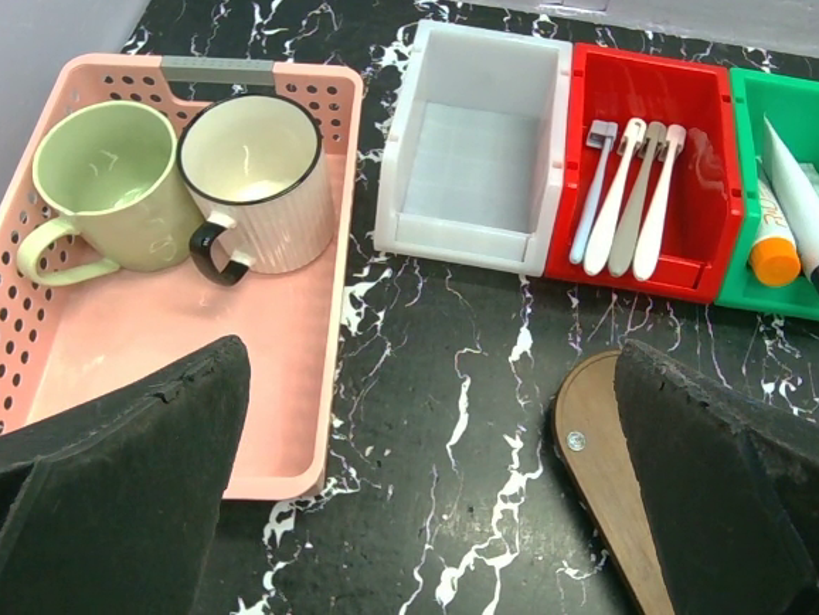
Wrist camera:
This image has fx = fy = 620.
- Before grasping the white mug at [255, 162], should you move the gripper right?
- No
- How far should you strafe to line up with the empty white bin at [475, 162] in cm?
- 3.0 centimetres to the right
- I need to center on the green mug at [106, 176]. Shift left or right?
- Left
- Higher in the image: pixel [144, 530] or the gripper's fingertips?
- The gripper's fingertips
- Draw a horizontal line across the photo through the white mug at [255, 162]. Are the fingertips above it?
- No
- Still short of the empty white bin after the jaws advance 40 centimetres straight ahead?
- No
